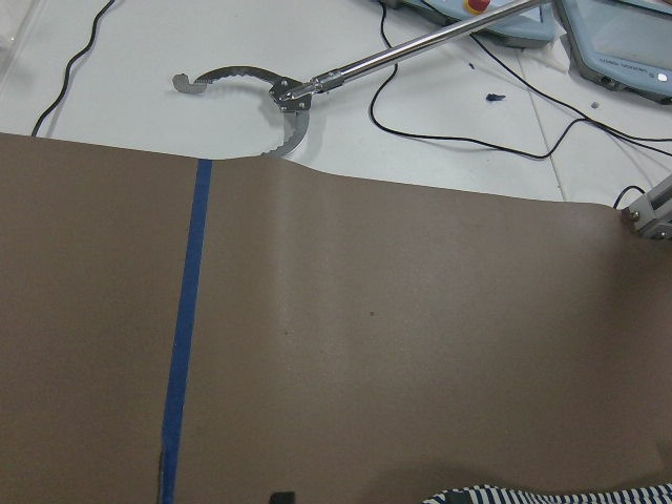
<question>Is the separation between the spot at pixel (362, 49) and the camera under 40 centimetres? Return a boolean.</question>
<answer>false</answer>
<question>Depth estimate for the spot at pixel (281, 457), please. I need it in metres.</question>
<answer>0.275 metres</answer>
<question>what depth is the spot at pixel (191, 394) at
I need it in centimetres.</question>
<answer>28.1 centimetres</answer>
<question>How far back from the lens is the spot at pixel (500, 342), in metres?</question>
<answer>0.345 metres</answer>
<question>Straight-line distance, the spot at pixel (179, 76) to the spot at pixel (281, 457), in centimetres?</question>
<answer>41.3 centimetres</answer>
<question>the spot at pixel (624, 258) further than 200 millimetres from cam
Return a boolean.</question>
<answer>true</answer>
